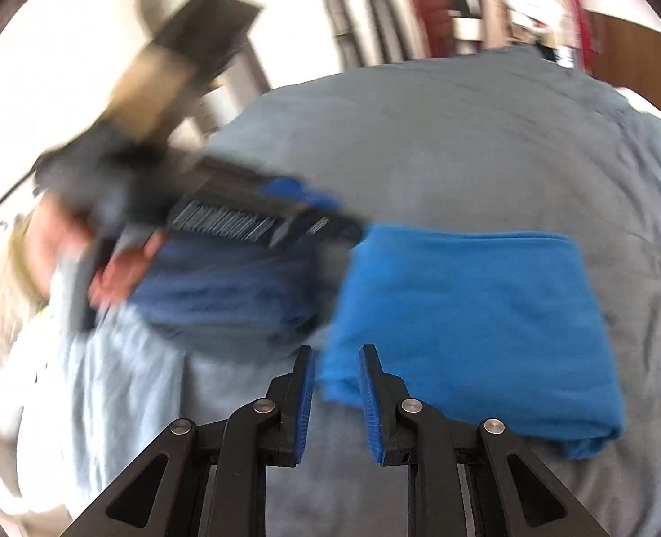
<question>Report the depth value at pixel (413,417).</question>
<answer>6.8 cm.</answer>
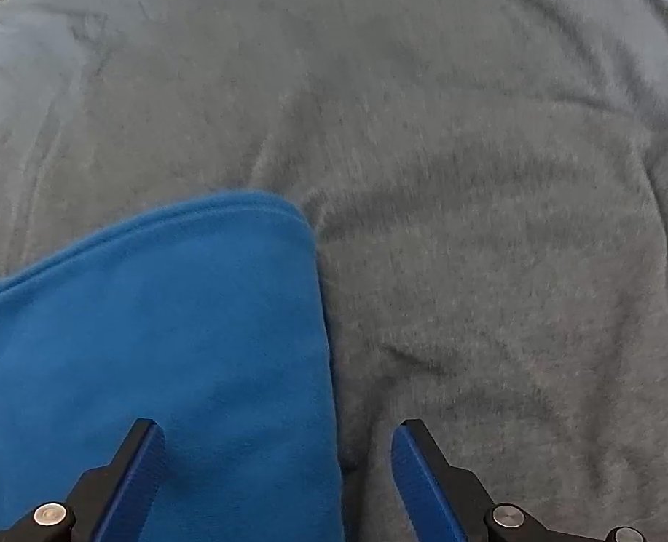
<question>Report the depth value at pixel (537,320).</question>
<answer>14.4 cm.</answer>
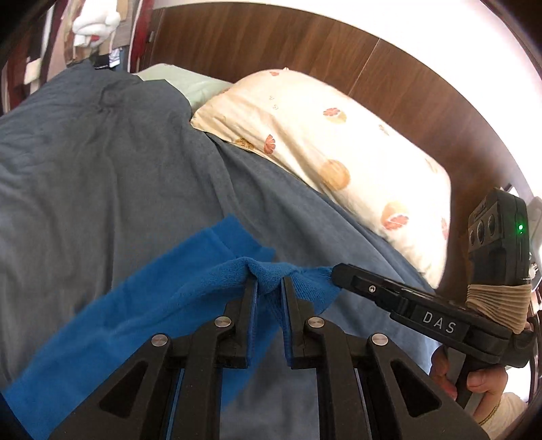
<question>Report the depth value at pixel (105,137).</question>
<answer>30.3 cm.</answer>
